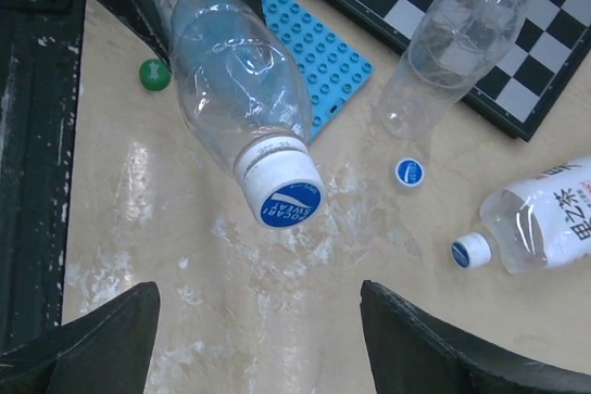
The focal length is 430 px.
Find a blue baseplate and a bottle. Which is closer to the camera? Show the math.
Blue baseplate: pixel (335, 71), depth ≈ 42.3 cm
Bottle: pixel (542, 223), depth ≈ 35.7 cm
Comparison: 35.7 < 42.3
Answer: bottle
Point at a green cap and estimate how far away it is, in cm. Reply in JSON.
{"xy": [153, 74], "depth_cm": 41.3}
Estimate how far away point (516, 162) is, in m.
0.44
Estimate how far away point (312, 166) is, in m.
0.16
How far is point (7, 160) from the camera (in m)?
0.40
